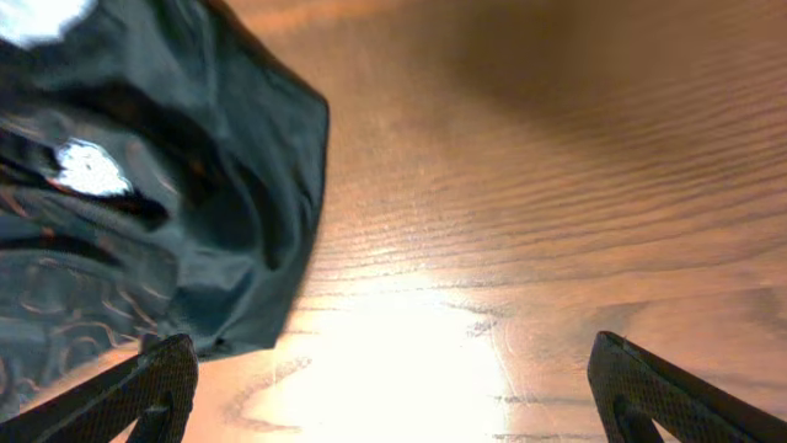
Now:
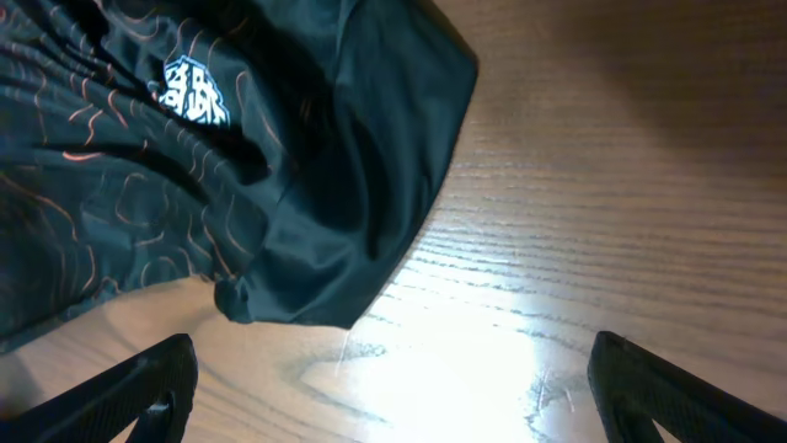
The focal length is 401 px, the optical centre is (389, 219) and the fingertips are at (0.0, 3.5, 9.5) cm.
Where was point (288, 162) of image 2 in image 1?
[184, 205]
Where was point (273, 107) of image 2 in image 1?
[164, 165]
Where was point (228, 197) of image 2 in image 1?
[138, 253]
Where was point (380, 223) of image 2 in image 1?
[273, 237]
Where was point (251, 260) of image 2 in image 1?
[168, 302]
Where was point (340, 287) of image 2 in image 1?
[251, 300]
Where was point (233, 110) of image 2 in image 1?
[129, 176]
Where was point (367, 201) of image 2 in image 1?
[258, 222]
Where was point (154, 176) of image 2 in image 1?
[60, 257]
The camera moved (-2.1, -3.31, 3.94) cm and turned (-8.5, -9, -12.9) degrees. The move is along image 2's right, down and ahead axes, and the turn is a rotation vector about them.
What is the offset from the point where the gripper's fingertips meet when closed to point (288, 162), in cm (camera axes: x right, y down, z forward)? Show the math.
Match in image 1: (184, 205)
Lens distortion: small
With the camera's turn undone = (184, 205) rotated by (8.5, 9, 12.9) degrees = (268, 111)
Disparity in y = 111 - 162 = -51 px
Pixels from centre = 111 - 219 = -108 px
Depth = (focal length · move down - pixels from centre · move ahead) / disparity = (401 · (-3.31) - (-108) · 3.94) / (-51) = (-1327.31 - (-425.52)) / (-51) = -901.79 / (-51) = 17.7 cm
Right of the camera = (x - centre x) · depth / focal length = (288 - 389) · 17.7 / 401 = -4.5 cm
Down from the camera = (y - centre y) · depth / focal length = (162 - 219) · 17.7 / 401 = -2.5 cm
Offset = (right, down, depth) - fingertips = (-4.5, -2.5, 17.7) - (0.0, 3.5, 9.5) = (-4.5, -6.0, 8.2) cm
Between the fingers? no
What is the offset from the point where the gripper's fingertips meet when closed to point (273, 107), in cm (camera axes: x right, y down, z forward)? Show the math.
Match in image 1: (164, 165)
Lens distortion: small
With the camera's turn undone = (164, 165) rotated by (8.5, 9, 12.9) degrees = (257, 68)
Disparity in y = 68 - 107 = -39 px
Pixels from centre = 68 - 219 = -151 px
Depth = (focal length · move down - pixels from centre · move ahead) / disparity = (401 · (-3.31) - (-151) · 3.94) / (-39) = (-1327.31 - (-594.94)) / (-39) = -732.37 / (-39) = 18.8 cm
Right of the camera = (x - centre x) · depth / focal length = (273 - 389) · 18.8 / 401 = -5.4 cm
Down from the camera = (y - centre y) · depth / focal length = (107 - 219) · 18.8 / 401 = -5.3 cm
Offset = (right, down, depth) - fingertips = (-5.4, -5.3, 18.8) - (0.0, 3.5, 9.5) = (-5.4, -8.8, 9.3) cm
Between the fingers? no
